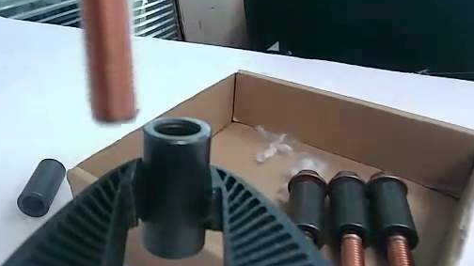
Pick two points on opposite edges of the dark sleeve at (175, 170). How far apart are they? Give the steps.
True size ≈ 4.3 cm
Edges: (175, 117), (175, 258)
Size in pixels = 258 - 117 = 141 px
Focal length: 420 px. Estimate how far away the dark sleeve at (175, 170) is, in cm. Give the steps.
Distance from the camera = focal length * true size / size in pixels = 420 * 4.3 / 141 = 12.8 cm
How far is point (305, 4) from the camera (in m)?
0.726
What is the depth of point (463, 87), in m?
0.387
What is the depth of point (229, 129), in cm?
31.7
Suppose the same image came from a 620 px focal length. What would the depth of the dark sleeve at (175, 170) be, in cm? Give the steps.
Distance from the camera = focal length * true size / size in pixels = 620 * 4.3 / 141 = 18.9 cm
